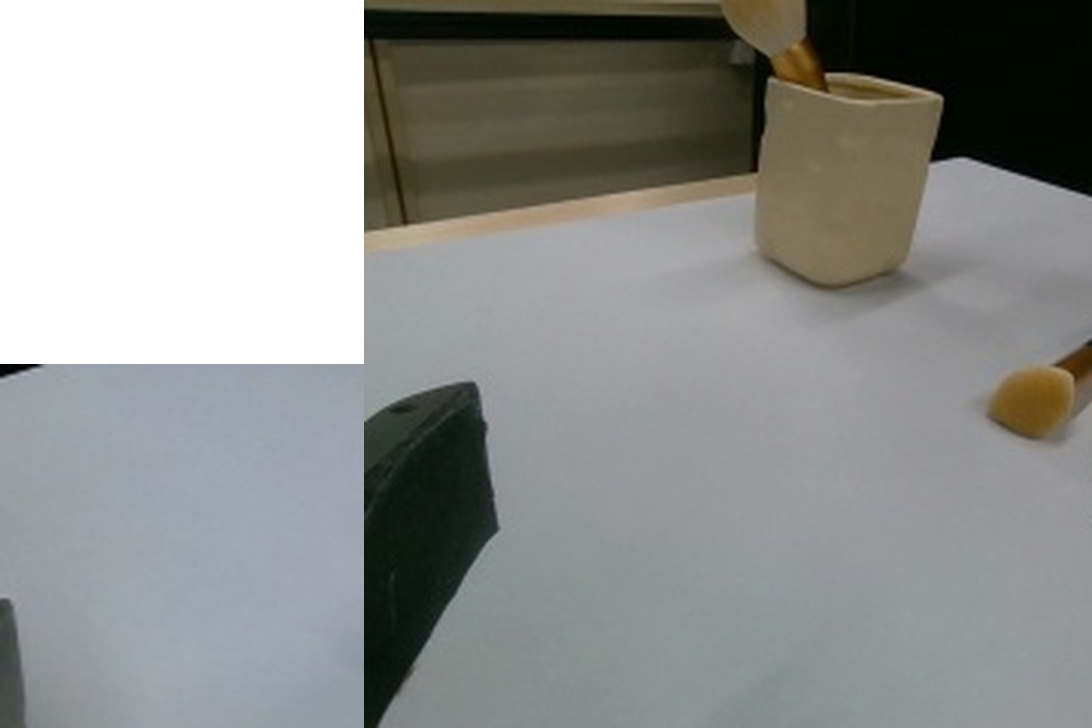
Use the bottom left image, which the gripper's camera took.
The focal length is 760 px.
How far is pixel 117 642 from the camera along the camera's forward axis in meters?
0.306

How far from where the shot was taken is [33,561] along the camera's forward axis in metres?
0.365

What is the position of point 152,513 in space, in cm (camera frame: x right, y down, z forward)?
(-1.3, -1.6, 38.4)

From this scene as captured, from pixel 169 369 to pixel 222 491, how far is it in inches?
7.01

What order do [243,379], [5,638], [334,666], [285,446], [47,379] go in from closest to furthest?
1. [5,638]
2. [334,666]
3. [285,446]
4. [243,379]
5. [47,379]

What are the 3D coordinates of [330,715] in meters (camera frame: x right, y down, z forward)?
(0.051, 0.058, 0.254)

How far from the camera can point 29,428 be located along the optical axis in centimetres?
48.9

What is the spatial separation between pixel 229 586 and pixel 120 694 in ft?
0.229

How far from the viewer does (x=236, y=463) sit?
16.22 inches

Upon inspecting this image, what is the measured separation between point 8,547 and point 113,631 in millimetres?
91

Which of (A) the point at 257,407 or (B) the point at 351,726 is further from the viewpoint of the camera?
(A) the point at 257,407

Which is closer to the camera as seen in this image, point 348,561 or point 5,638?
point 5,638

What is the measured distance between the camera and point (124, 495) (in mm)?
404

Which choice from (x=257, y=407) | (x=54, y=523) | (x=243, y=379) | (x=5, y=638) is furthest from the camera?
(x=243, y=379)

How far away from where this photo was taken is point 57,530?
15.09 inches

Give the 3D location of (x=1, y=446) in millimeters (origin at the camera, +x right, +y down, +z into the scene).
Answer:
(-102, -58, 472)

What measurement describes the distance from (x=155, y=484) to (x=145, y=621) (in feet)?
0.364

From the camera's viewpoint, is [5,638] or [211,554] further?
[211,554]

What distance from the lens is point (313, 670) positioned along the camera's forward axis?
274 mm

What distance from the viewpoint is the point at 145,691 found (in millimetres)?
281

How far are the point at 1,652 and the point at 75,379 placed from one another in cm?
48.0

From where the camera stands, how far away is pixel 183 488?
0.399m

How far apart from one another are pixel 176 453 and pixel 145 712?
195 mm
